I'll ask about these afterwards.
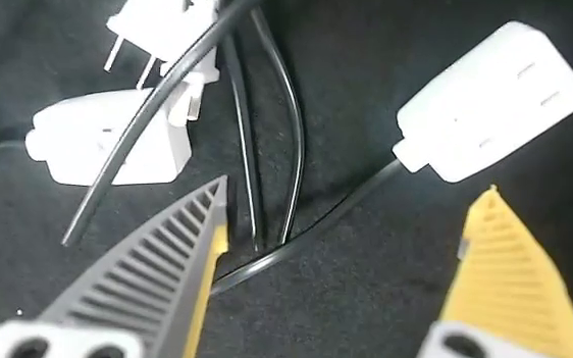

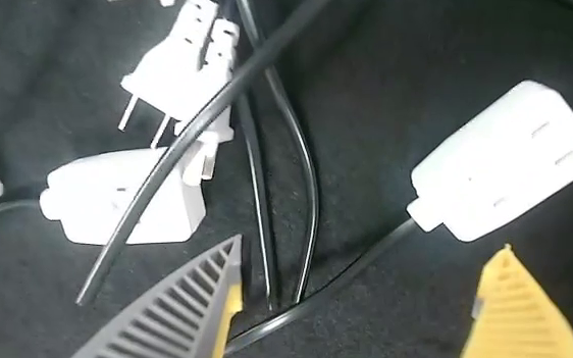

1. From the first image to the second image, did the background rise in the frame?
no
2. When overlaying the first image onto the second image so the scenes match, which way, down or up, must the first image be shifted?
down
